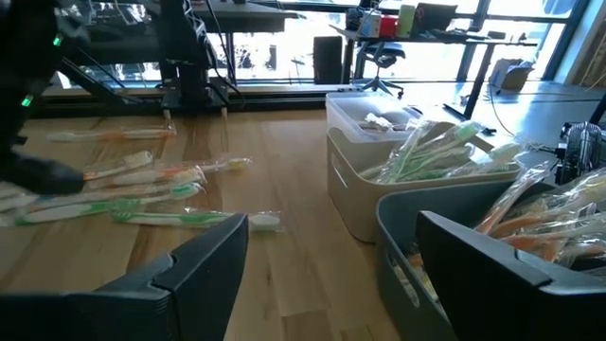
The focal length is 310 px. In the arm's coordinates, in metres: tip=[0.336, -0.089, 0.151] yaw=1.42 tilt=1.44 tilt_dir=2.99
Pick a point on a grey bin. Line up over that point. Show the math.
Grey bin: pixel (461, 203)
Going straight down, the gripper lands: below the picture
Gap right in the picture ≈ 0.141 m
Gap up in the picture ≈ 0.160 m
Picture right, in the arm's axes = (cos(yaw), sin(yaw)) = (cos(1.42), sin(1.42)) = (0.150, 0.989)
Picture up, in the arm's axes = (-sin(yaw), cos(yaw)) = (-0.989, 0.150)
Move = gap right · picture right + gap up · picture up = 0.141 · (0.150, 0.989) + 0.160 · (-0.989, 0.150) = (-0.137, 0.163) m
New position = tip + move = (0.336, -0.089) + (-0.137, 0.163) = (0.199, 0.074) m
Length of the move = √((-0.137)² + 0.163²) = 0.213 m
Lined up to begin with (within 0.02 m)? 0.213 ≥ 0.02, so no
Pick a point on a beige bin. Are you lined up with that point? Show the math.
Beige bin: pixel (356, 193)
Going straight down, the gripper lands: below the picture
Gap right in the picture ≈ 0.038 m
Gap up in the picture ≈ 0.168 m
Picture right, in the arm's axes = (cos(yaw), sin(yaw)) = (cos(1.42), sin(1.42)) = (0.150, 0.989)
Picture up, in the arm's axes = (-sin(yaw), cos(yaw)) = (-0.989, 0.150)
Move = gap right · picture right + gap up · picture up = 0.038 · (0.150, 0.989) + 0.168 · (-0.989, 0.150) = (-0.160, 0.063) m
New position = tip + move = (0.336, -0.089) + (-0.160, 0.063) = (0.176, -0.026) m
Length of the move = √((-0.160)² + 0.063²) = 0.172 m
Lined up (within 0.02 m)? 0.172 ≥ 0.02, so no
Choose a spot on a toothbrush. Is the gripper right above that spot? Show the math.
Toothbrush: pixel (79, 209)
Going straight down, the gripper lands: below the picture
Gap right in the picture ≈ -0.261 m
Gap up in the picture ≈ 0.189 m
Picture right, in the arm's axes = (cos(yaw), sin(yaw)) = (cos(1.42), sin(1.42)) = (0.150, 0.989)
Picture up, in the arm's axes = (-sin(yaw), cos(yaw)) = (-0.989, 0.150)
Move = gap right · picture right + gap up · picture up = -0.261 · (0.150, 0.989) + 0.189 · (-0.989, 0.150) = (-0.226, -0.230) m
New position = tip + move = (0.336, -0.089) + (-0.226, -0.230) = (0.110, -0.319) m
Length of the move = √((-0.226)² + (-0.230)²) = 0.322 m
Lined up (within 0.02 m)? 0.322 ≥ 0.02, so no
